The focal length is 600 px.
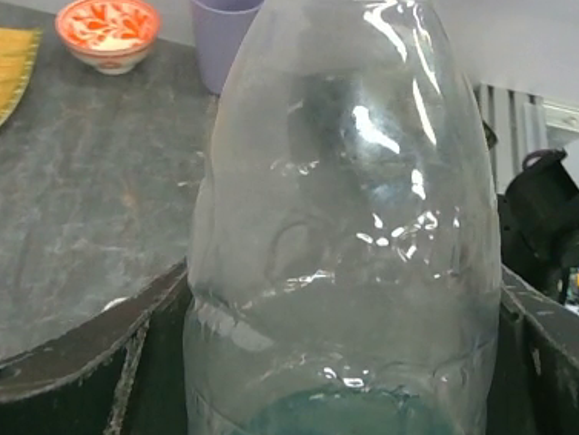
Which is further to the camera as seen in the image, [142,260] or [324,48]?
[142,260]

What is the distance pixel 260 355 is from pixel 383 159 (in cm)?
3.4

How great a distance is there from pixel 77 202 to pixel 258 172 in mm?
571

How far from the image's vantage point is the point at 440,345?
0.295 feet

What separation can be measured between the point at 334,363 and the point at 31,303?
1.701 ft

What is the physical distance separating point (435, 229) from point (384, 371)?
2.2cm

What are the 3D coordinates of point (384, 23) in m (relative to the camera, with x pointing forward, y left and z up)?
(0.087, -0.014, 0.029)

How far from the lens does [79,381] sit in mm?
75

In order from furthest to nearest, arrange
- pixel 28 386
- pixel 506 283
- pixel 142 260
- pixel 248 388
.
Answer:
1. pixel 142 260
2. pixel 506 283
3. pixel 248 388
4. pixel 28 386

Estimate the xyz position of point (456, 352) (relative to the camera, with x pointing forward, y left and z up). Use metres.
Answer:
(0.092, -0.026, -0.021)

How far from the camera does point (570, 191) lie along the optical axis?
491 millimetres

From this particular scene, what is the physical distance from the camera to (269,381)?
0.091 meters

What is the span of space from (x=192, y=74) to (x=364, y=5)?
70.4 cm

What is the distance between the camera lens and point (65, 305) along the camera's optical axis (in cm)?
55.2

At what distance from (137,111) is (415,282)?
0.666 m

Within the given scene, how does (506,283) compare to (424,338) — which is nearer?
(424,338)

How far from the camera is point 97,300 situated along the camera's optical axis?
0.557 m

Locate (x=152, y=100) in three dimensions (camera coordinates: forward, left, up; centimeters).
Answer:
(72.5, 16.1, 13.9)

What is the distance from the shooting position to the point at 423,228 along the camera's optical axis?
8.7 cm

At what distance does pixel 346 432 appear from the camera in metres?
0.090

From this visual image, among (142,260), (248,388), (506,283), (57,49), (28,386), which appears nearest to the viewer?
(28,386)

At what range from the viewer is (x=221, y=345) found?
94 millimetres
